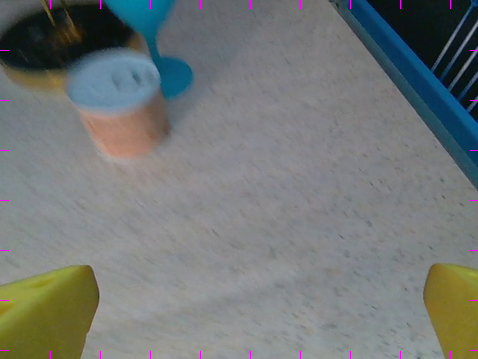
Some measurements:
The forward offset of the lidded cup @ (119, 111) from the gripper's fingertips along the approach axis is 6.9 inches.
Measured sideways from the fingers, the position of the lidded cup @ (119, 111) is 4.2 inches to the left.
